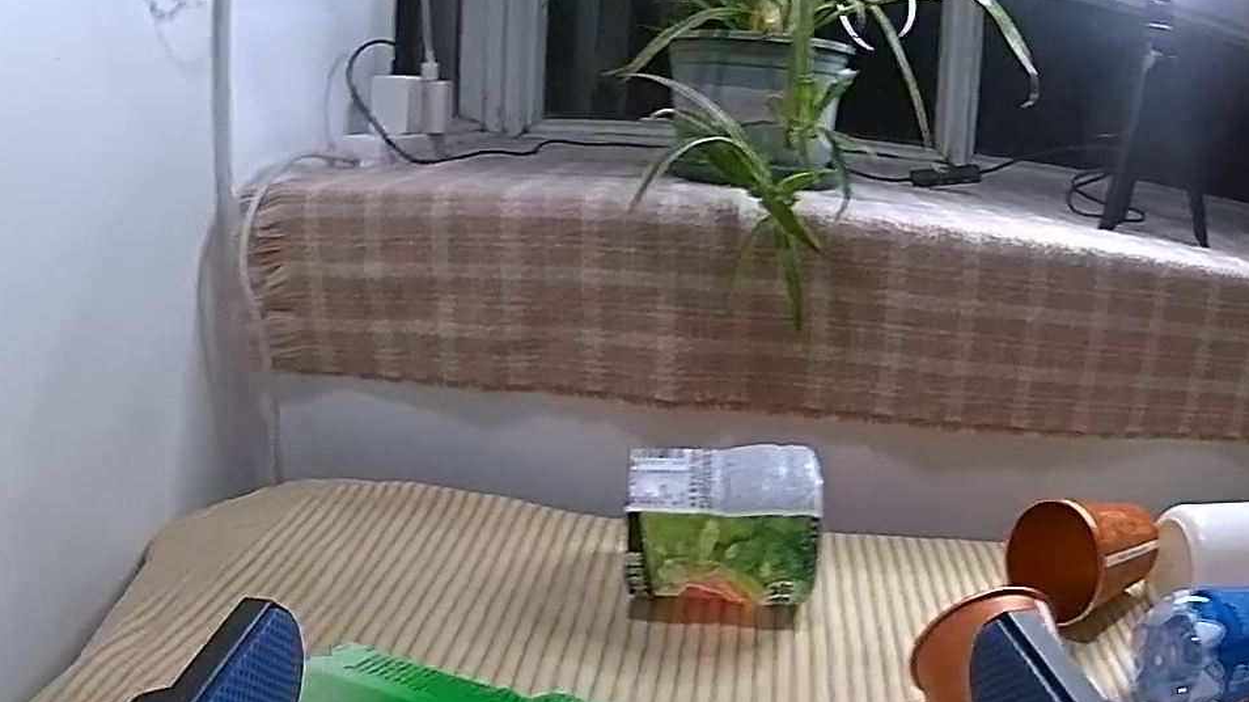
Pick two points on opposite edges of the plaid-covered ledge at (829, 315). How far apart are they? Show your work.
Actual size ≈ 13.7 cm
Endpoints: (823, 415), (837, 205)
Apparent size = √((837 − 823)² + (415 − 205)²) = 210 px
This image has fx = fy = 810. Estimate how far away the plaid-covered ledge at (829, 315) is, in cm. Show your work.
Distance from the camera = focal length × actual size ÷ apparent size = 810 × 13.7 ÷ 210 = 52.8 cm
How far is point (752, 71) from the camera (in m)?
0.57
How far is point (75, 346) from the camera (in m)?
0.40
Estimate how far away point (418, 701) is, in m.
0.26
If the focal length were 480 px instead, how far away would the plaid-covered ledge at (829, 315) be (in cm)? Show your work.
Distance from the camera = focal length × actual size ÷ apparent size = 480 × 13.7 ÷ 210 = 31.3 cm
